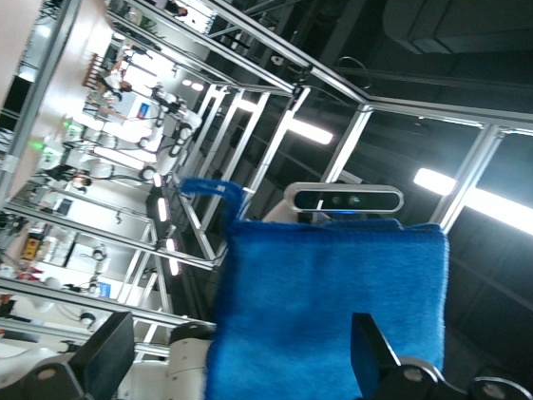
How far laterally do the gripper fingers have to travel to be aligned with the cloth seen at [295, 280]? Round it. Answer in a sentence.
Seen from the wrist camera, the cloth seen at [295, 280] is offset from the fingertips by 3 cm to the right.
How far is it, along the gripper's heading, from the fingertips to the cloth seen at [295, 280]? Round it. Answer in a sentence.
For the fingertips to be even with the cloth seen at [295, 280], the arm must advance 5 cm.
